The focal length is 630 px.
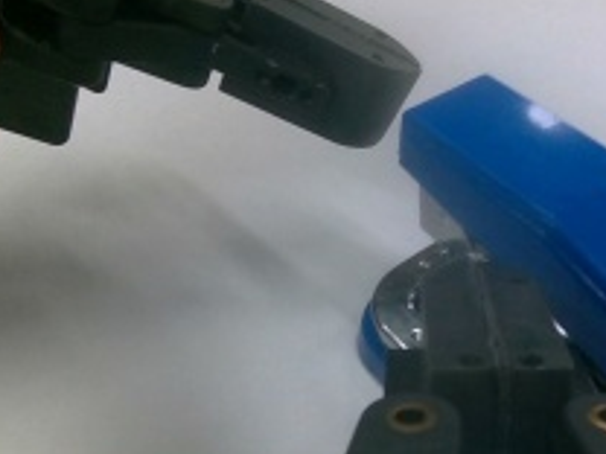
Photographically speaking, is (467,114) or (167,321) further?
(167,321)

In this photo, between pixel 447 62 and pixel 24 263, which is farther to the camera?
pixel 447 62

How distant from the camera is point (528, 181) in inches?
4.15

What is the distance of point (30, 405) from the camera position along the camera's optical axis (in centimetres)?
16.3

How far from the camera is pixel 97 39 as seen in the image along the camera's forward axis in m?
0.123

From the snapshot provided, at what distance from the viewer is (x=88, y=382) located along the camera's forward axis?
0.165 metres

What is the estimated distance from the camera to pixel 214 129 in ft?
0.799

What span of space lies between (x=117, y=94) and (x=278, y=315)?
0.484ft

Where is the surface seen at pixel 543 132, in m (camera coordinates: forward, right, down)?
(0.111, 0.044, -0.017)

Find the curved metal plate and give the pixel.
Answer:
(412,289)

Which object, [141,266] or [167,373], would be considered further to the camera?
[141,266]

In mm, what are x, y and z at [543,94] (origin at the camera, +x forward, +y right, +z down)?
(225, 88, -49)

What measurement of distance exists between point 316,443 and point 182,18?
0.091m

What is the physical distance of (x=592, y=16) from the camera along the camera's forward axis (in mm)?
263

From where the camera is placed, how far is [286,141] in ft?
0.754

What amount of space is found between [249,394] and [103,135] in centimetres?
13.9

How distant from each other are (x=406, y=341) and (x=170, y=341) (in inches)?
2.65

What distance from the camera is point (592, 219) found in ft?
0.322
